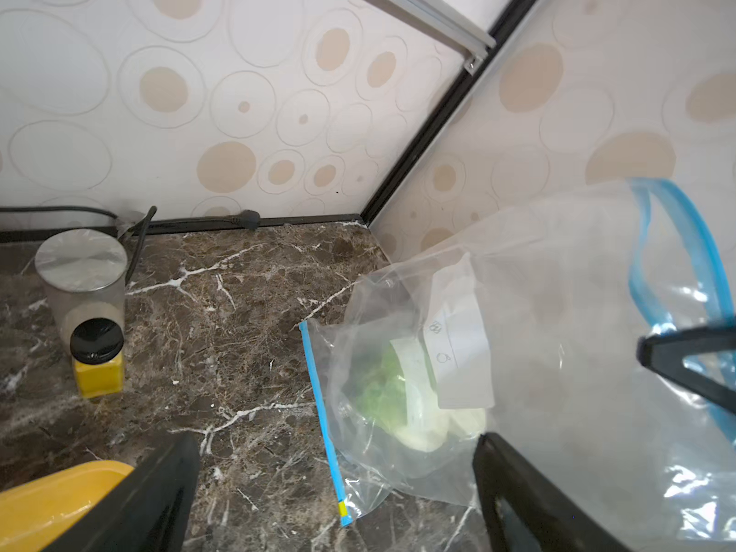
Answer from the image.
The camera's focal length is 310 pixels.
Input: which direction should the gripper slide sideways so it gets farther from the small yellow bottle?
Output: Right
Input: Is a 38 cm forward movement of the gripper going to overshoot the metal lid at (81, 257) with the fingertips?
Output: Yes
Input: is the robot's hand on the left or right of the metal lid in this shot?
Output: Right
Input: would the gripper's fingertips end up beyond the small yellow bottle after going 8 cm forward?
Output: No
